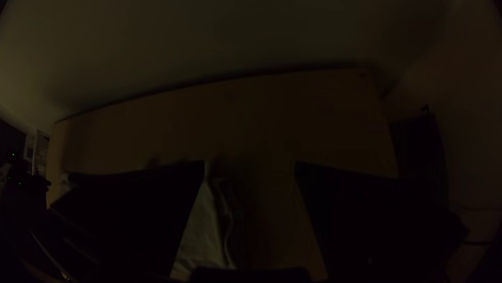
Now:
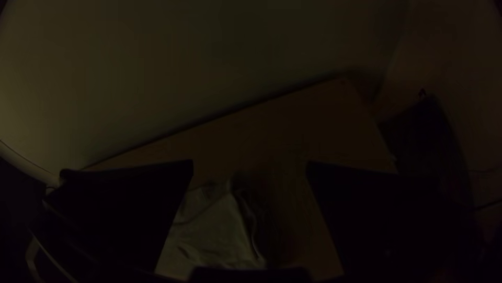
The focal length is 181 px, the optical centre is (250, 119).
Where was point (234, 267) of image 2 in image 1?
[199, 266]
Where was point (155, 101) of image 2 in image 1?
[135, 53]
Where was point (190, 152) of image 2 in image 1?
[166, 121]
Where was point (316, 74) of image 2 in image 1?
[333, 57]
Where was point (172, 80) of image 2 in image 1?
[157, 29]
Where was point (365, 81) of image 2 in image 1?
[379, 80]
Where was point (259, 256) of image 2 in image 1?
[230, 261]
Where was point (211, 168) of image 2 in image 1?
[188, 145]
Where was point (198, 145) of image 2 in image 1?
[177, 113]
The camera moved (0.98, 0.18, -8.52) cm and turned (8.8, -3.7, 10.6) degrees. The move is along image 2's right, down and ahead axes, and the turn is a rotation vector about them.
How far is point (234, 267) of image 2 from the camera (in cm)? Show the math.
Same point in image 1: (199, 266)
Lens distortion: too large to triangulate
Estimated depth ≈ 27.6 cm
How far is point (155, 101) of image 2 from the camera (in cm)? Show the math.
Same point in image 1: (135, 53)
Lens distortion: too large to triangulate
Estimated depth ≈ 39.0 cm
